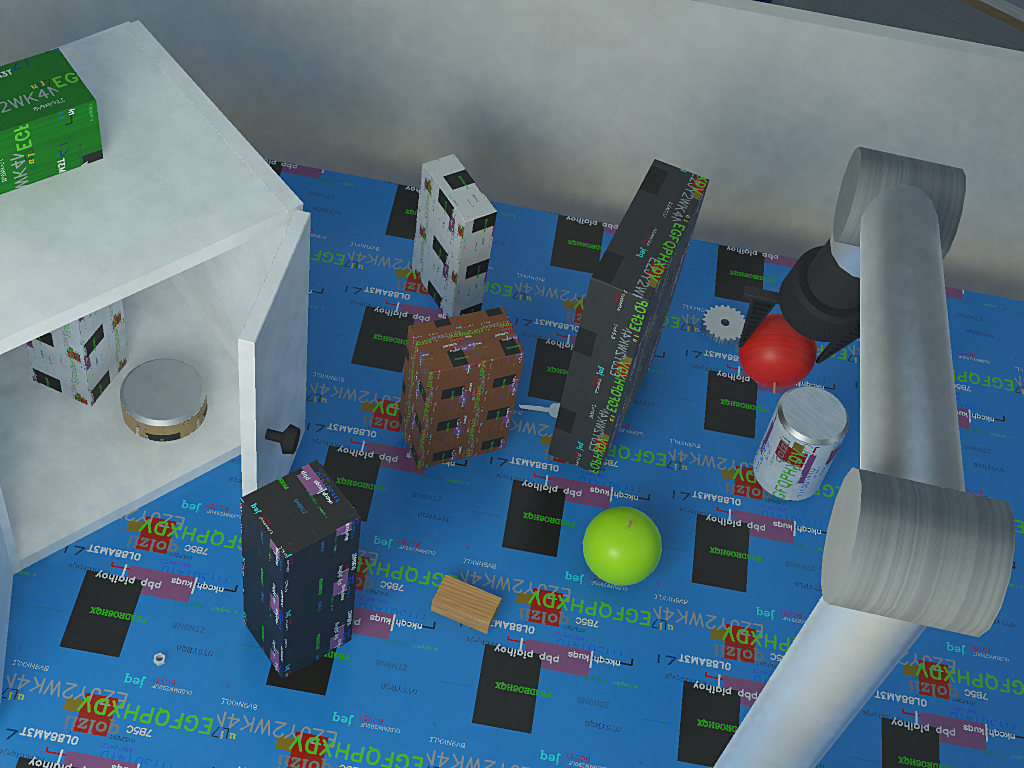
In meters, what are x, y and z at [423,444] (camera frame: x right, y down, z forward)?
(-0.089, 0.061, 1.566)

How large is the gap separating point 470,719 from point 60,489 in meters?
0.458

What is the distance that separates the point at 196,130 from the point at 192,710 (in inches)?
20.61

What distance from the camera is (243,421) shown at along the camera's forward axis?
1347 millimetres

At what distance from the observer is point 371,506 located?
156.6 centimetres

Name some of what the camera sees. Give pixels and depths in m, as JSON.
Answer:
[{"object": "box", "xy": [452, 236], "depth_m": 1.633}, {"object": "gear", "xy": [717, 324], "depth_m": 1.756}]

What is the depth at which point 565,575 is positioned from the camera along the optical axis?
1545 mm

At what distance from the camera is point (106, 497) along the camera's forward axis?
151.7cm

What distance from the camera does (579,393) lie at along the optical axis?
1.537 m

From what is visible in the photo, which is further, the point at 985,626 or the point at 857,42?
the point at 857,42

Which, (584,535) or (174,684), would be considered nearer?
(174,684)

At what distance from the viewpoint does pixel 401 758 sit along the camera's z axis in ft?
4.618

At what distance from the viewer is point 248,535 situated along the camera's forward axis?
1.328 m

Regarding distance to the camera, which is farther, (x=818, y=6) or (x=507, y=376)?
(x=818, y=6)

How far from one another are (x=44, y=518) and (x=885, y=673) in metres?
0.896

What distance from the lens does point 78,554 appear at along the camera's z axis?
58.80 inches

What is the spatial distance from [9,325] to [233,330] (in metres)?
0.377

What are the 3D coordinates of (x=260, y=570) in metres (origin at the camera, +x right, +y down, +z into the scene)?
(-0.217, 0.161, 1.343)
